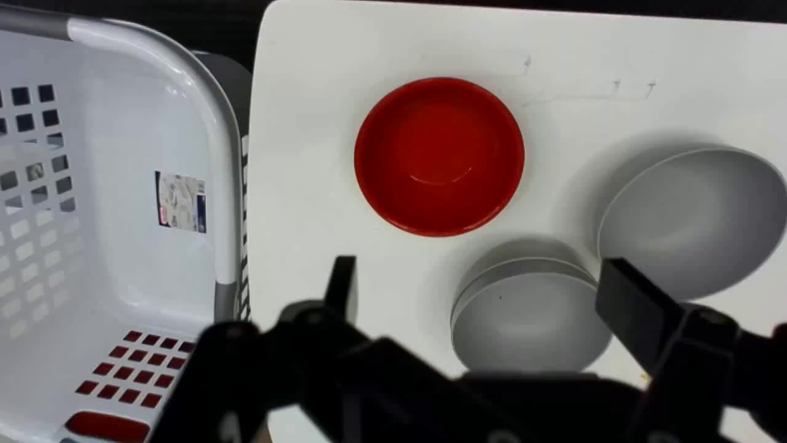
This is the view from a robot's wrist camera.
Q: Is the red bowl at (x=438, y=143) small enough across to fit a 30 centimetres opening? Reply YES or NO.
A: YES
Q: Guess how far the red bowl at (x=438, y=143) is from the lens. Tell me briefly.
A: 48.2 centimetres or so.
Q: Guess how far the grey bowl at (x=695, y=217) is from the lens. Tell me briefly.
A: About 49.3 centimetres.
